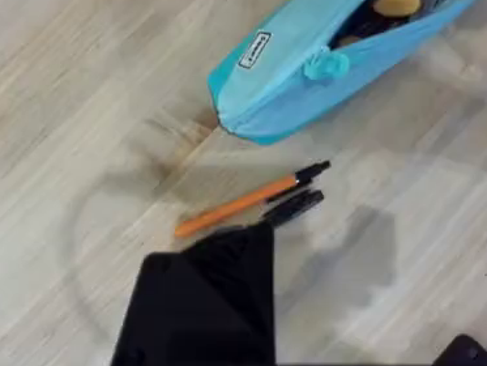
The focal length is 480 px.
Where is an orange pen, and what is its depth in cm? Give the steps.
Location: (289, 182)
Endpoints: (175, 233), (329, 164)
Size in the image = √((329 - 175)² + (233 - 164)²) = 169 px
Physical size ≈ 14.5 cm
Depth = focal length · physical size / size in the image = 480 · 14.5 / 169 = 41.2 cm
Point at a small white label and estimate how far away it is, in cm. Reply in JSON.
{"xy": [251, 55], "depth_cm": 37.0}
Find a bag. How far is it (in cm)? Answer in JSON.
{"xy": [283, 77], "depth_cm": 32.6}
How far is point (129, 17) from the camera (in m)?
0.402
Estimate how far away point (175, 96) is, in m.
0.406
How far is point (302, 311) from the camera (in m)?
0.416
